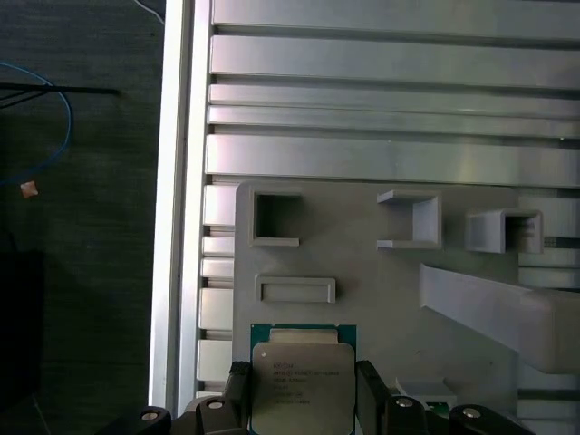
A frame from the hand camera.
the grey tray at pixel (381, 299) depth value	27.1cm
the cpu at pixel (302, 385) depth value	14.1cm
the spot at pixel (506, 200) depth value	27.5cm
the spot at pixel (462, 333) depth value	27.2cm
the spot at pixel (546, 237) depth value	28.1cm
